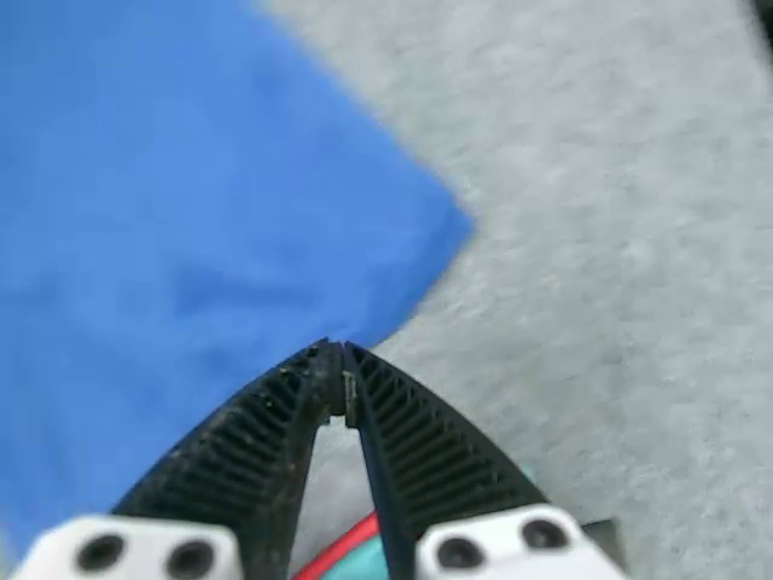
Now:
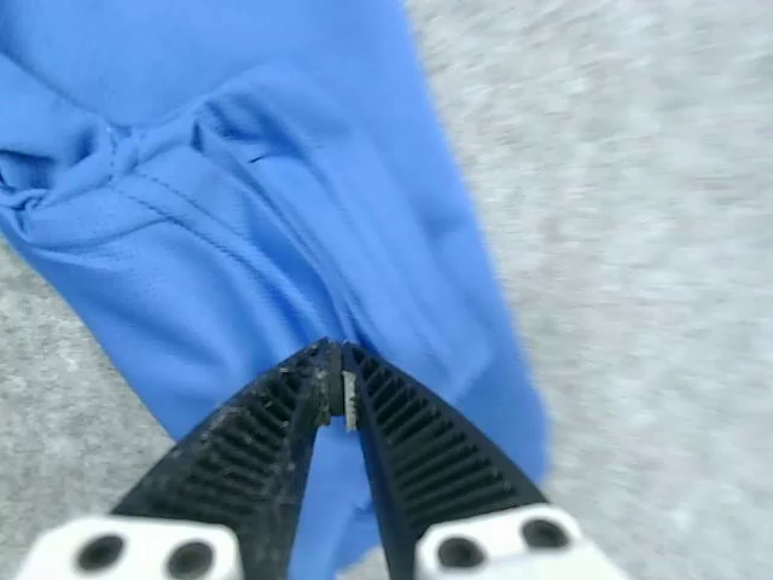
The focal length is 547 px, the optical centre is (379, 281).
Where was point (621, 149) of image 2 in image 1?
out of view
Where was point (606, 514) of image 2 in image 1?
[583, 264]
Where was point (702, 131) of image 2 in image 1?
out of view
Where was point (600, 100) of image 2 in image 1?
out of view
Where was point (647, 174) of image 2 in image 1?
out of view
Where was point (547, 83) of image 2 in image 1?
out of view
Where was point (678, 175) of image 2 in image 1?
out of view
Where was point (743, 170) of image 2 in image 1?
out of view
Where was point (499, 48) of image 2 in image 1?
out of view
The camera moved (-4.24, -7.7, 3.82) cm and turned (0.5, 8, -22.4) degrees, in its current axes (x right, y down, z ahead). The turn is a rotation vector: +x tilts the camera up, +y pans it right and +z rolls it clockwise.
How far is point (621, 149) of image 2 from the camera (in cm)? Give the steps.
Match in image 1: out of view, so can't triangulate
Depth by eye ≈ 19.6 cm
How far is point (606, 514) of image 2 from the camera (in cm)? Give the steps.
Match in image 1: (583, 264)
Lens distortion: small
With the camera's turn undone = (583, 264) rotated by (-0.5, -8, 22.4) degrees = (492, 331)
Disparity in y = 331 − 514 = -183 px
Pixels from centre = 331 − 281 = 50 px
Depth = (focal length × move down − pixels from centre × move ahead) ÷ disparity = (547 × (-7.7) − 50 × 3.82) ÷ (-183) = (-4211.9 − 191) ÷ (-183) = -4402.9 ÷ (-183) = 24.1 cm
